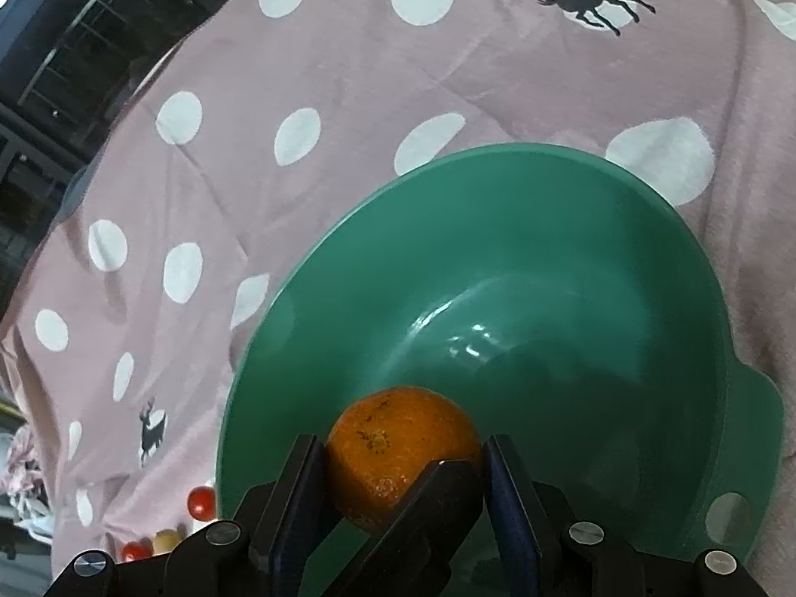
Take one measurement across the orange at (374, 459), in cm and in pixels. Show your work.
Physical size ≈ 3.8 cm
Edge pixels: (330, 489), (456, 405)
Size in the image = √((456 − 330)² + (489 − 405)²) = 151 px
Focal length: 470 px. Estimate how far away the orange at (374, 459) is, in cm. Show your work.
Depth = focal length × physical size / size in the image = 470 × 3.8 / 151 = 11.8 cm
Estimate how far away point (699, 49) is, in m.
0.23
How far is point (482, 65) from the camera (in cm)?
34.6
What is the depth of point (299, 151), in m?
0.43
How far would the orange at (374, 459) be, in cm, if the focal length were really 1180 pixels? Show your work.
Depth = focal length × physical size / size in the image = 1180 × 3.8 / 151 = 29.7 cm
